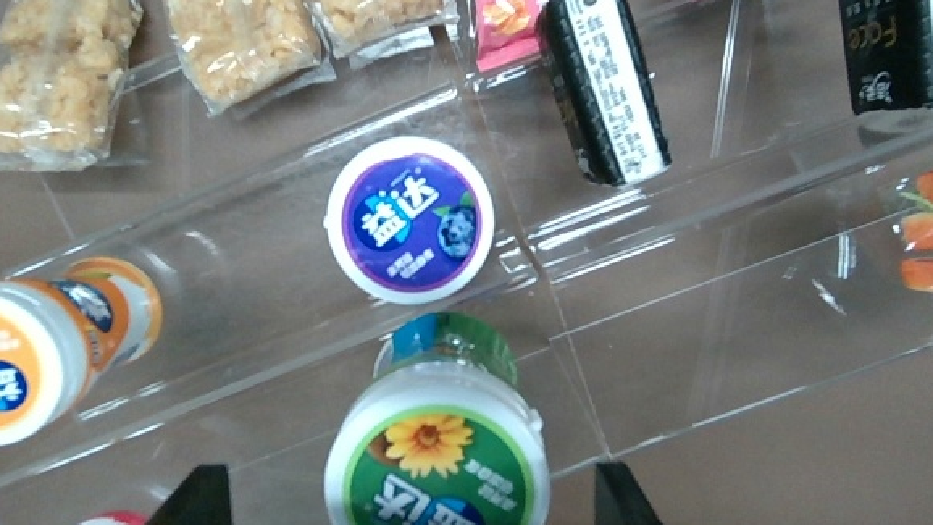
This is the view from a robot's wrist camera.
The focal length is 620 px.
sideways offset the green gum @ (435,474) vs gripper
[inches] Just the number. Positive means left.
-0.2
